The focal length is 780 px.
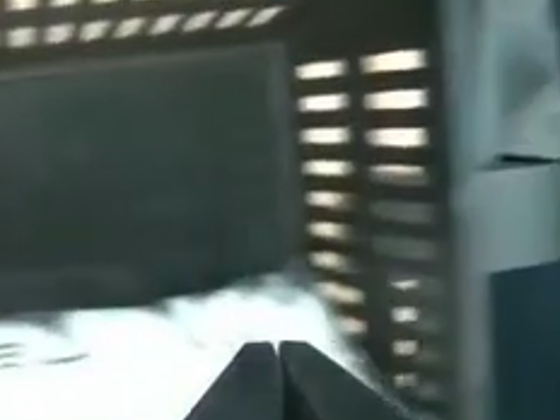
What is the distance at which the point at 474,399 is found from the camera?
0.16 metres

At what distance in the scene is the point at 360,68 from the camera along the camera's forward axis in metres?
0.16

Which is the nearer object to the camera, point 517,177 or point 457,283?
point 457,283

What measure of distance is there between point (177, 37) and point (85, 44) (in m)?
0.02

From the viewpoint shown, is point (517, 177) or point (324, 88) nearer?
point (324, 88)

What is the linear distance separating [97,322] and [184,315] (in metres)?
0.02

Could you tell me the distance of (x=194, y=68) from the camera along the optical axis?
170 mm

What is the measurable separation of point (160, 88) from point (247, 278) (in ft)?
0.15

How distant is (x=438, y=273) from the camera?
155 mm

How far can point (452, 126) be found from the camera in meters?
0.14

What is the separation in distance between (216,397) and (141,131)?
0.311ft

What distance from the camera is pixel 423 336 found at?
6.33 inches

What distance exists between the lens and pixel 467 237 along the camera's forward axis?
150 mm

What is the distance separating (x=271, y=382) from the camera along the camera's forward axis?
0.291 feet

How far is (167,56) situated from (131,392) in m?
0.07

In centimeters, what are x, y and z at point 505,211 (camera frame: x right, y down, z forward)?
(5.4, 0.0, 19.3)

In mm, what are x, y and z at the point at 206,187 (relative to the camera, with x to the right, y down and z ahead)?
(-17, -5, 175)

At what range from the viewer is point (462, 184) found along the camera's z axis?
0.15 m

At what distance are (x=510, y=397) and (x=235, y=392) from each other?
547 millimetres

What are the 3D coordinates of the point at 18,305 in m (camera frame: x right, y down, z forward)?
(-0.055, 0.020, 0.160)
